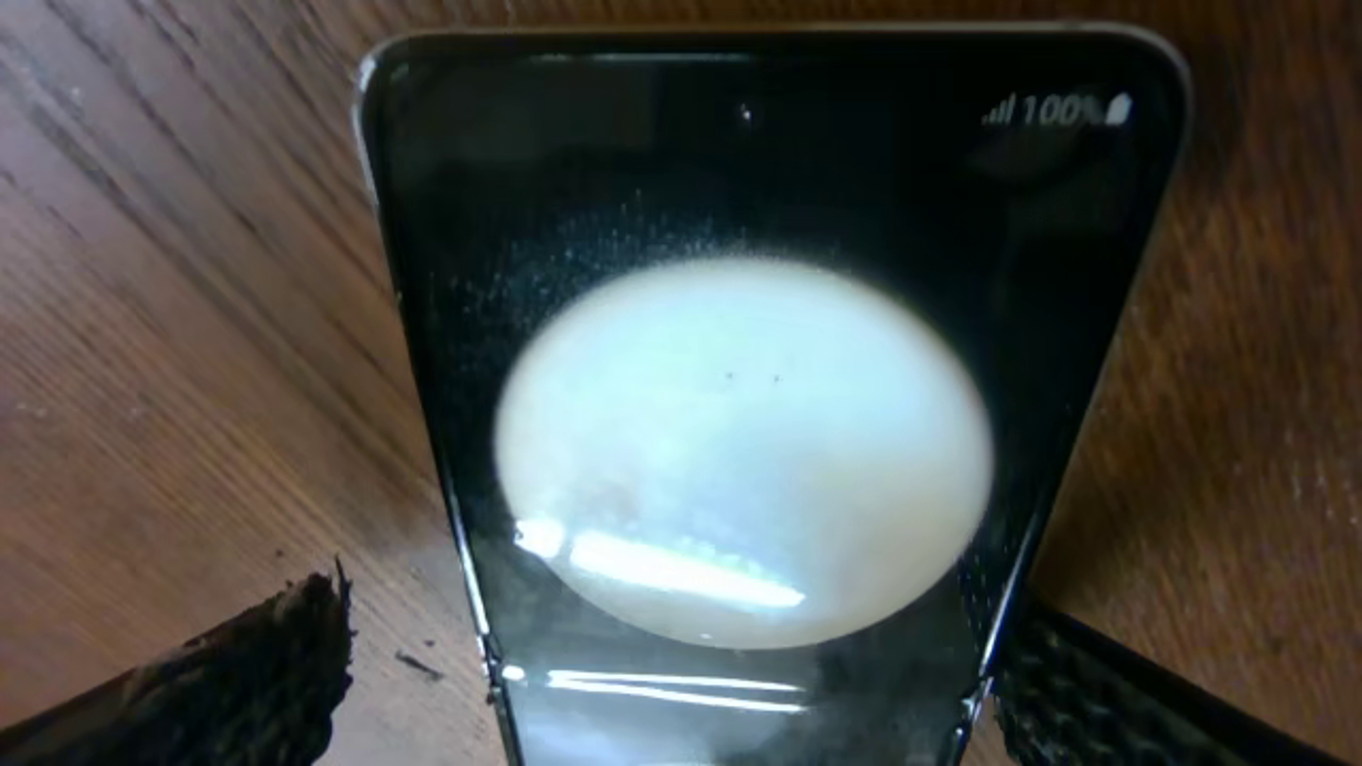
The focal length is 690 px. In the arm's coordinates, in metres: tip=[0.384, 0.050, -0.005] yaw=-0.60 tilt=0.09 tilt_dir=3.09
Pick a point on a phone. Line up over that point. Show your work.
Phone: at (920, 169)
Spot straight below the gripper: (675, 629)
Gap right in the picture ≈ 0.021 m
Gap up in the picture ≈ 0.063 m
Picture right, in the arm's axes = (cos(yaw), sin(yaw)) = (cos(-0.60), sin(-0.60)) = (0.825, -0.565)
Picture up, in the arm's axes = (-sin(yaw), cos(yaw)) = (0.565, 0.825)
Move = gap right * picture right + gap up * picture up = 0.021 * (0.825, -0.565) + 0.063 * (0.565, 0.825) = (0.053, 0.040) m
Goal = tip + move = (0.384, 0.050) + (0.053, 0.040) = (0.437, 0.090) m
Length of the move = sqrt(0.053^2 + 0.040^2) = 0.066 m
Lined up to begin with (within 0.02 m)? 0.066 >= 0.02, so no
